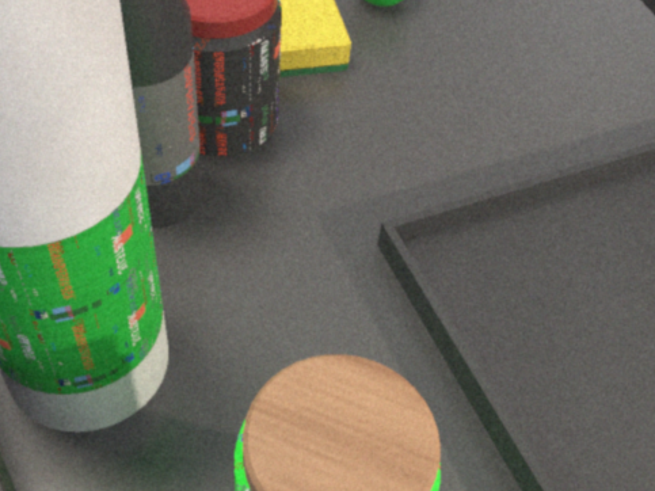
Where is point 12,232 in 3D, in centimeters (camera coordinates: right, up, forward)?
(-11.6, 0.5, 30.5)

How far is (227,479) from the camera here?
42.3 centimetres

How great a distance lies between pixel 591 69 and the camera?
2.126ft

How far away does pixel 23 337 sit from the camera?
361mm

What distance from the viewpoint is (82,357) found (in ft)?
1.244

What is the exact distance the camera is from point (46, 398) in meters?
0.405

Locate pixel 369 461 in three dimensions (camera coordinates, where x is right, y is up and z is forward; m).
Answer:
(0.015, -0.080, 0.312)

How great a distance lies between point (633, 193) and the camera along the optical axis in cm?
56.5

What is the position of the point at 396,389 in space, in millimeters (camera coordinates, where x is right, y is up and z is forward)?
(27, -57, 332)

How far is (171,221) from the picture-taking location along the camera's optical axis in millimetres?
519

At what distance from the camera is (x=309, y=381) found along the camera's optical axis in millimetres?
331

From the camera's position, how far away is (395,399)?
329 mm
